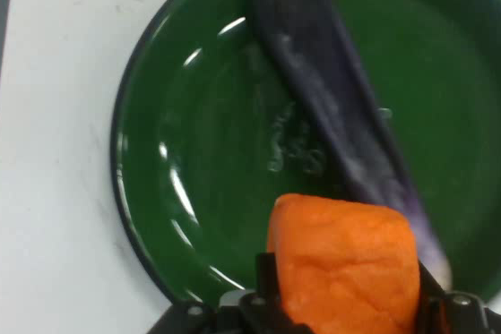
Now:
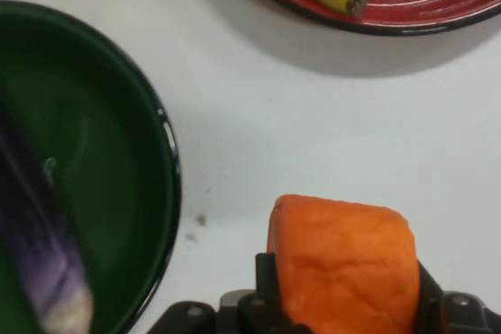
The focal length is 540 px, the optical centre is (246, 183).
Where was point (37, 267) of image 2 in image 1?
hidden
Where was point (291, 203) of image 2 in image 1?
moved
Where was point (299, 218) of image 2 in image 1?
moved
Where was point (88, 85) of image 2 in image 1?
[447, 23]
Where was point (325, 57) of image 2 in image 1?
out of view
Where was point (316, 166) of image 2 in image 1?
out of view
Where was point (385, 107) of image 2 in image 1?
out of view
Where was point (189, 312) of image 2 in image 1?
on the gripper
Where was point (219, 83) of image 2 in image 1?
out of view
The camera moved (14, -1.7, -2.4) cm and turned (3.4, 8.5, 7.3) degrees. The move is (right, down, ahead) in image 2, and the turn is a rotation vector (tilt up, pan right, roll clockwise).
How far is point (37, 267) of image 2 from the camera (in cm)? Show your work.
Match in image 1: hidden, so can't triangulate
Estimated depth: about 28.5 cm
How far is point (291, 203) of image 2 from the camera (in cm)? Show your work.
Match in image 1: it moved, so can't triangulate
Estimated depth: about 16.4 cm
